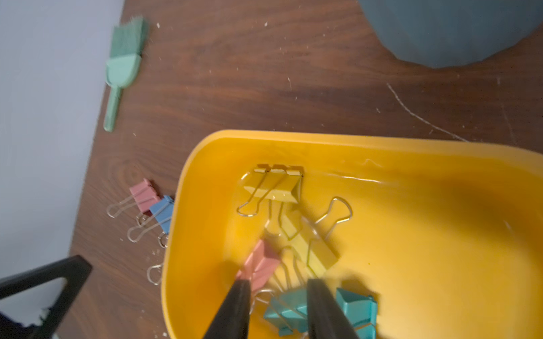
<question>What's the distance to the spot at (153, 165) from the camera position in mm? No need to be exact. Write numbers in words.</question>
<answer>three hundred thirty-three millimetres</answer>
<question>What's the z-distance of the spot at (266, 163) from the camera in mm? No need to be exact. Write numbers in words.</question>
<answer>two hundred twenty-one millimetres</answer>
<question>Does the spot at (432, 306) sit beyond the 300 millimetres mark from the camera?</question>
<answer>no</answer>
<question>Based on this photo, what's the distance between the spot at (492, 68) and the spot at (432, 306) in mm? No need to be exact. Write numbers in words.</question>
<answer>one hundred fifty-two millimetres</answer>
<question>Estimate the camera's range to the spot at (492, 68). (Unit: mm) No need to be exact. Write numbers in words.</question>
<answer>one hundred fifty millimetres</answer>
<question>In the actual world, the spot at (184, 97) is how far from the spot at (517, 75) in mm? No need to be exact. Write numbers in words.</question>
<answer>three hundred thirty-one millimetres</answer>
